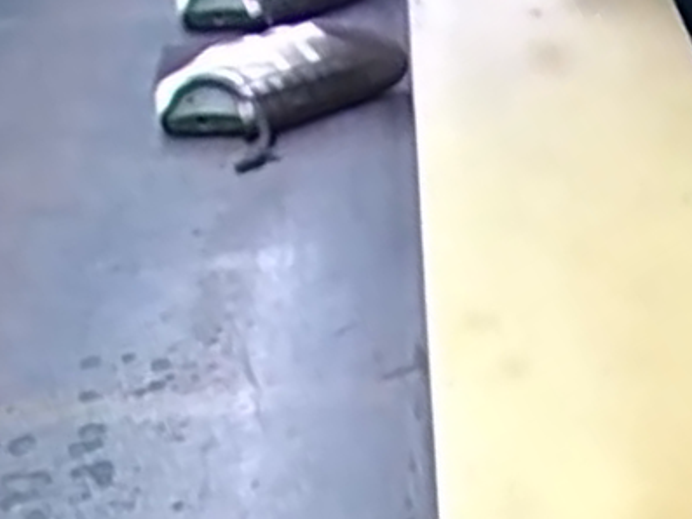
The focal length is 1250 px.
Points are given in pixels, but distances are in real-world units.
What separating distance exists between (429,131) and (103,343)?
1.088 feet

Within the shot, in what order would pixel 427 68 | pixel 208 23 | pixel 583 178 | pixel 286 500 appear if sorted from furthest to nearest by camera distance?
pixel 208 23
pixel 427 68
pixel 583 178
pixel 286 500

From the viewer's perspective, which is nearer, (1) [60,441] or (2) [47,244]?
(1) [60,441]

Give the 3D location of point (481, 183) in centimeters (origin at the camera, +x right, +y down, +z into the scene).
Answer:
(10.9, -6.1, 100.3)

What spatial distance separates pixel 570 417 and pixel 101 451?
321 mm

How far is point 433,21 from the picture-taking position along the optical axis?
4.009ft

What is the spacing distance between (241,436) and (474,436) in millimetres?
174

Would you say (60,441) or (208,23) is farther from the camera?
(208,23)

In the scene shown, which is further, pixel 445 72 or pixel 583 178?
pixel 445 72

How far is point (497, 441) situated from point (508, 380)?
0.182 feet

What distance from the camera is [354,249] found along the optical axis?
1.031 metres

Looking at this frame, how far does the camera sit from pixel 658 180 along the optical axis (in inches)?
39.11

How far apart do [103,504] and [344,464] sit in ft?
0.529

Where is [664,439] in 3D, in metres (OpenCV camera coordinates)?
(0.203, 0.115, 0.795)

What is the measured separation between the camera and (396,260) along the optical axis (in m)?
1.022

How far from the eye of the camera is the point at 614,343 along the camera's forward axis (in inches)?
34.17

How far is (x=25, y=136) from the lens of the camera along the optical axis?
3.987 feet

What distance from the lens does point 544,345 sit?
86.7 cm

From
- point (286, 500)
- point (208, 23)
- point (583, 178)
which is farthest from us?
point (208, 23)

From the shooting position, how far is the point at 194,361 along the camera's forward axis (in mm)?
938

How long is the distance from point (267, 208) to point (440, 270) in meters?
0.230

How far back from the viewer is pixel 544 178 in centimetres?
101.1

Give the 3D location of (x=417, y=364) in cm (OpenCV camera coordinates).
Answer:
(5.2, 7.7, 91.7)
